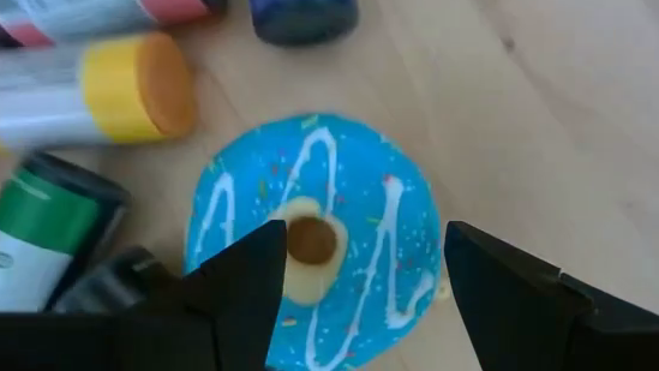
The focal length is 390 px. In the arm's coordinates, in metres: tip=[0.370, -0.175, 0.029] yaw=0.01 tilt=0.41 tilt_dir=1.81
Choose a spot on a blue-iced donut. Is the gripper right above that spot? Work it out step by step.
Blue-iced donut: pixel (315, 245)
Going straight down, the gripper lands at: (365, 236)
Gap right in the picture ≈ -0.015 m
Gap up in the picture ≈ -0.003 m
Picture right, in the arm's axes = (cos(yaw), sin(yaw)) = (cos(0.01), sin(0.01)) = (1.000, 0.010)
Picture up, in the arm's axes = (-sin(yaw), cos(yaw)) = (-0.010, 1.000)
Move = gap right * picture right + gap up * picture up = -0.015 * (1.000, 0.010) + (-0.003) * (-0.010, 1.000) = (-0.015, -0.003) m
New position = tip + move = (0.370, -0.175) + (-0.015, -0.003) = (0.355, -0.178) m
Length of the move = sqrt((-0.015)^2 + (-0.003)^2) = 0.015 m
Lined up (within 0.02 m)? 0.015 < 0.02, so yes
